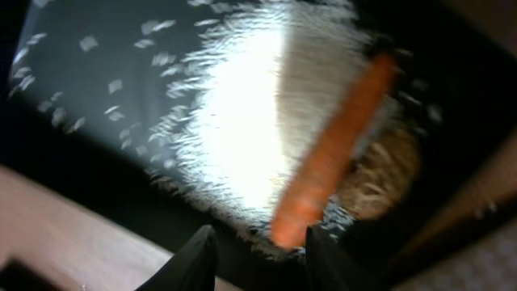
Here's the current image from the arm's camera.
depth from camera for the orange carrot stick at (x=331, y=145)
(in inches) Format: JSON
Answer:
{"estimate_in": 6.6}
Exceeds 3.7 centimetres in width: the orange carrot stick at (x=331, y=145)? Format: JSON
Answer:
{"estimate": false}
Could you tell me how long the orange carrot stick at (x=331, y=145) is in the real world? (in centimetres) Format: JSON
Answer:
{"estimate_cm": 14.0}
